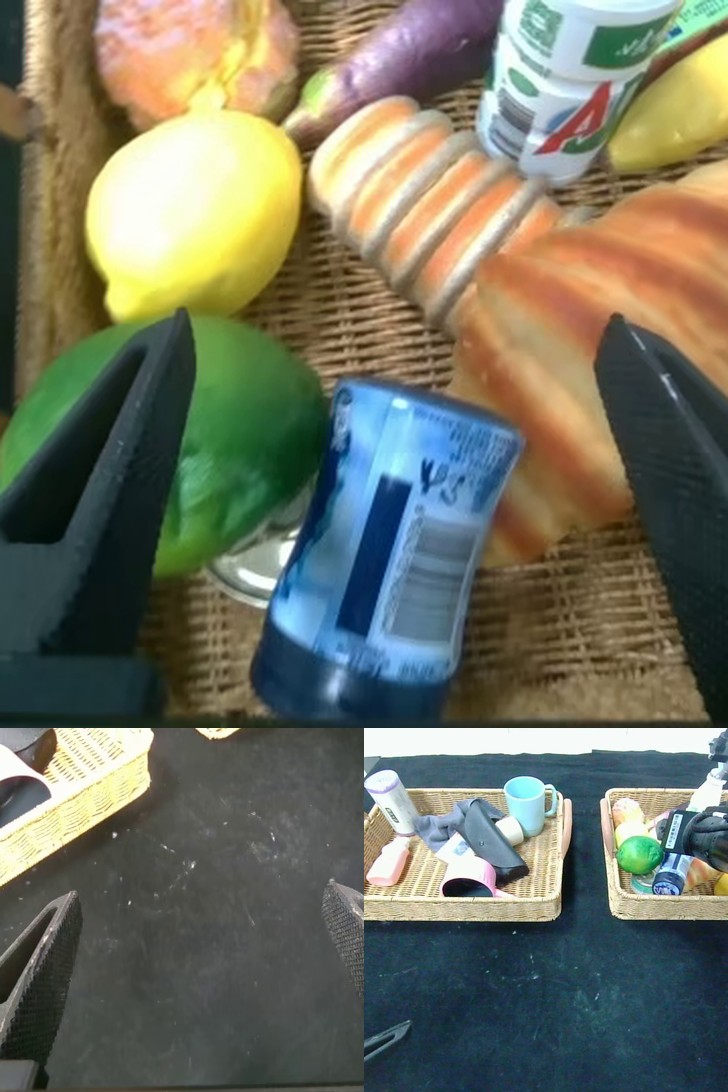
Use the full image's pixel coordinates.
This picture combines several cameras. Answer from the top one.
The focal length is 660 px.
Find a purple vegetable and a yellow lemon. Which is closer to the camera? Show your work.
Purple vegetable: at (399, 73), depth ≈ 25.1 cm
Yellow lemon: at (195, 213), depth ≈ 20.6 cm
Comparison: 20.6 < 25.1
Answer: yellow lemon
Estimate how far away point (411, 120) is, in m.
0.23
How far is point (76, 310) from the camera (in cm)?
21.3
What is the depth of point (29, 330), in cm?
19.2
